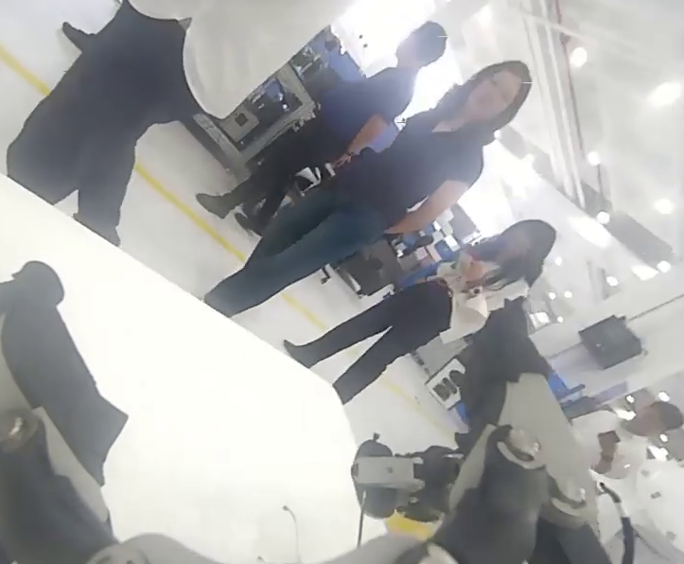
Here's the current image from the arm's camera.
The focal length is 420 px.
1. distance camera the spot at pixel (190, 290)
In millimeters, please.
1978 mm.
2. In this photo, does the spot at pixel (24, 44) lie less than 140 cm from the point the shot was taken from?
No.
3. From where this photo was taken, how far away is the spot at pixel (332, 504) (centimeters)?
70 cm.
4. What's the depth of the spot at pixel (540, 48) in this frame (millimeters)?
5527 mm.
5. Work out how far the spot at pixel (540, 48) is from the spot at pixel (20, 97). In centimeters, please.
570 cm.
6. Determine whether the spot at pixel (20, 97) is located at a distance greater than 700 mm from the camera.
Yes.
